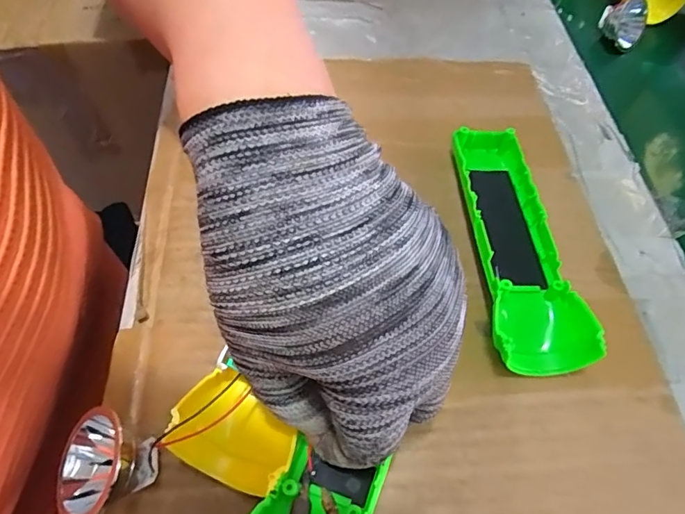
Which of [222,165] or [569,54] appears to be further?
[569,54]

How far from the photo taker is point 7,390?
0.626 ft

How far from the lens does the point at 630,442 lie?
0.236 meters

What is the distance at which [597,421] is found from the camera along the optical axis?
0.239 m

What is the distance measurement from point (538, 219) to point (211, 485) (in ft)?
0.731

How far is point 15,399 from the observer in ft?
0.640

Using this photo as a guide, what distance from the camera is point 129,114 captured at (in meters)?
0.614

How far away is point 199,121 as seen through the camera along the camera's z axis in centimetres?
14.9

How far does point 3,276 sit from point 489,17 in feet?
1.368

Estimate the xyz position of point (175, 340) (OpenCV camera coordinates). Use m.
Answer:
(-0.086, 0.043, 0.251)

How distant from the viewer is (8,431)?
194 millimetres

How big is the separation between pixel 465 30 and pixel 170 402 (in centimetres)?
37.4

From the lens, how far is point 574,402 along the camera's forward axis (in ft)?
0.795

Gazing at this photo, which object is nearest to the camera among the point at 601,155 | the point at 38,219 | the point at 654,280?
the point at 38,219

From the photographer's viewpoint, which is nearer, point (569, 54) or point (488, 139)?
point (488, 139)

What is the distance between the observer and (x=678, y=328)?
0.274 metres

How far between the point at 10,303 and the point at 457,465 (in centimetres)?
20.3

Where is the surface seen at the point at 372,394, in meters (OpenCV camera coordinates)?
(0.009, 0.040, 0.142)

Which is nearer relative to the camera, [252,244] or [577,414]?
[252,244]

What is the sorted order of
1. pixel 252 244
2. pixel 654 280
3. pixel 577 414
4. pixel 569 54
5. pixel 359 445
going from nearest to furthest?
pixel 252 244
pixel 359 445
pixel 577 414
pixel 654 280
pixel 569 54

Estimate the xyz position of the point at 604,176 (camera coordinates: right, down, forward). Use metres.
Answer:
(0.182, -0.056, 0.335)

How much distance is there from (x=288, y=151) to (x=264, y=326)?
5.3 cm

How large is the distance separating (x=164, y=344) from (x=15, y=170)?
0.104 meters
